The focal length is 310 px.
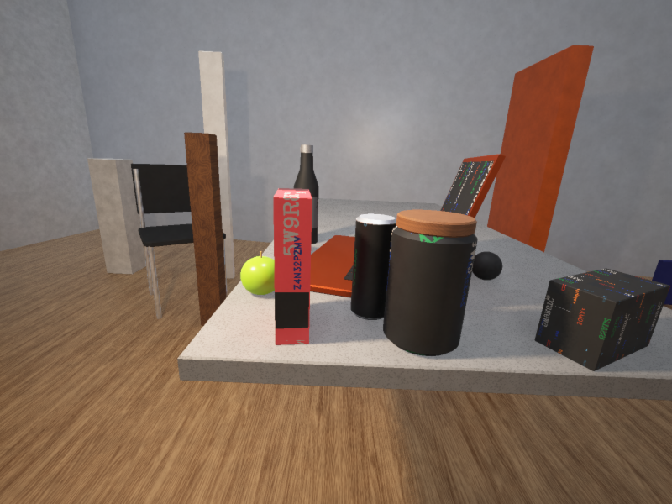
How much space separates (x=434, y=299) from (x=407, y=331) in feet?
0.16

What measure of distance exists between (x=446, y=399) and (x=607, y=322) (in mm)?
1126

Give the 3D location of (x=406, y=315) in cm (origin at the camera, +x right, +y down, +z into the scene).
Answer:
(7.5, 6.8, 33.3)

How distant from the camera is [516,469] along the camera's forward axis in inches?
39.33

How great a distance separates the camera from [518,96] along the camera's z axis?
1.62 m

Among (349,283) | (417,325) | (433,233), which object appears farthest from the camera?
(349,283)

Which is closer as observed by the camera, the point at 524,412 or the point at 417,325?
the point at 417,325

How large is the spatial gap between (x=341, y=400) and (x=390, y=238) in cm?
106.7

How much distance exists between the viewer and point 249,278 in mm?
446

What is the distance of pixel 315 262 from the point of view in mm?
597

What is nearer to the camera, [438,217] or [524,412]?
[438,217]

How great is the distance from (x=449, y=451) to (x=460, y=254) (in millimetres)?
1037

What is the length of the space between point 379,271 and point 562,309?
8.16 inches

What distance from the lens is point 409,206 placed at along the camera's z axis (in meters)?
1.53

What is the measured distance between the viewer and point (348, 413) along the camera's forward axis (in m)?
1.19

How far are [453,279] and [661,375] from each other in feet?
0.81

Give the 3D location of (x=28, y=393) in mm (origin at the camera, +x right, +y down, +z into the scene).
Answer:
(-1199, 551, 1218)

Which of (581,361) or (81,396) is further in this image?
(81,396)

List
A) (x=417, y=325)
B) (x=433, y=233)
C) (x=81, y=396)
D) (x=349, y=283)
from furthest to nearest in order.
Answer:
1. (x=81, y=396)
2. (x=349, y=283)
3. (x=417, y=325)
4. (x=433, y=233)

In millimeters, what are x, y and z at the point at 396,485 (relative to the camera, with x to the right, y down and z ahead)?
(180, 697, 935)

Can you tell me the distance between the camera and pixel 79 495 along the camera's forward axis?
870 millimetres

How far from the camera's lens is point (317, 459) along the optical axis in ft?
3.30

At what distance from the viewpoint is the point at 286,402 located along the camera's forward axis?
48.45 inches
